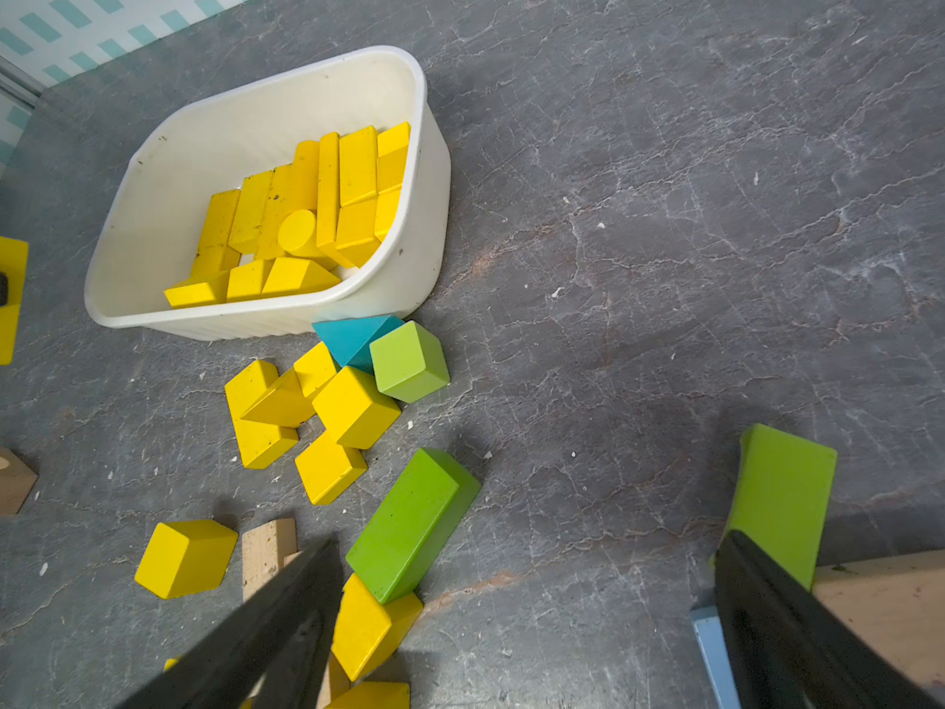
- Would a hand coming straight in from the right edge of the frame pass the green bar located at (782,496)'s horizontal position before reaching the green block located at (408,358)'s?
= yes
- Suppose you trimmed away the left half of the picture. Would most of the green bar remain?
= yes
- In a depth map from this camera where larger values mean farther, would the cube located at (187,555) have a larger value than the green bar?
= yes
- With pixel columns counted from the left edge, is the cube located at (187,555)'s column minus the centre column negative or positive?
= negative
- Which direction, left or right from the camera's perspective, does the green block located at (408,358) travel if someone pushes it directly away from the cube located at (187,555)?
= right
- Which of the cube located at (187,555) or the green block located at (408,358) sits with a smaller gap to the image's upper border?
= the green block
